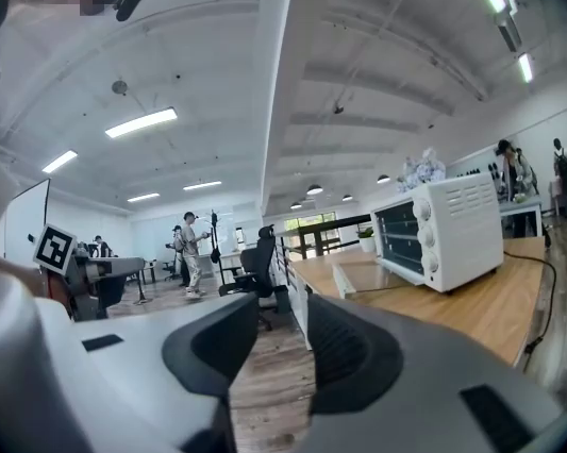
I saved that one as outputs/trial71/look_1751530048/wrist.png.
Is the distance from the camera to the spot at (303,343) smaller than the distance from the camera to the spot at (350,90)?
yep
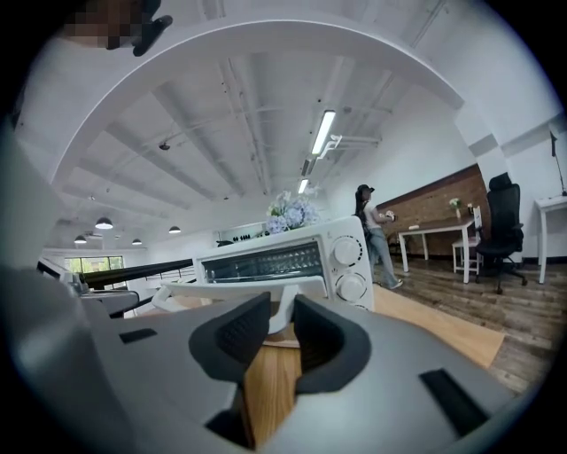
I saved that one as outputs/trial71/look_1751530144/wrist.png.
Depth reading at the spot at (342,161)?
3.95 m
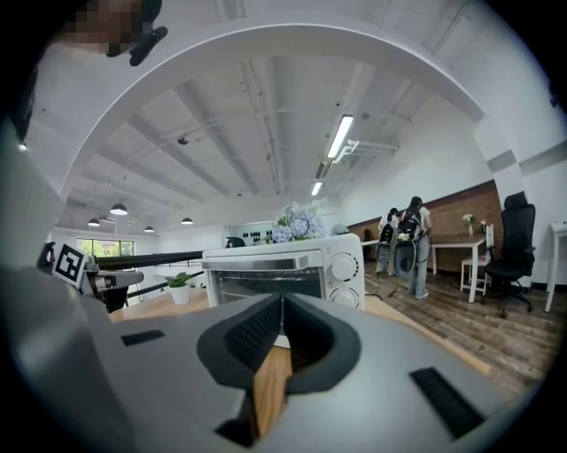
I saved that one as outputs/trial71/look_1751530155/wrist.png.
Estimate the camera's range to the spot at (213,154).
3.40 m
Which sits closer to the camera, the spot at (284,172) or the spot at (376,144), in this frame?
the spot at (376,144)
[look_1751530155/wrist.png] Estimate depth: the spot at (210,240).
5.95 m
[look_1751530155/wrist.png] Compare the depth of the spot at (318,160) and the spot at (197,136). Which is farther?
the spot at (318,160)
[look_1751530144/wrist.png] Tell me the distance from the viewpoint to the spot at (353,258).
0.20 m
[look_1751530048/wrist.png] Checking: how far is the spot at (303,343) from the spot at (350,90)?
4.33 m
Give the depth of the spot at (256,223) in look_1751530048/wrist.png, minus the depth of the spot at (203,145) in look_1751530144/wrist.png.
3.34 m
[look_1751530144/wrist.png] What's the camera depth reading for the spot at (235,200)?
5.99 m
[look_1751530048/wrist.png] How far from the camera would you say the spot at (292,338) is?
1.34 m
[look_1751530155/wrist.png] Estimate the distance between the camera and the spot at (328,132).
2.75 m
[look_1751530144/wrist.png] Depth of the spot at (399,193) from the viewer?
2.42 m
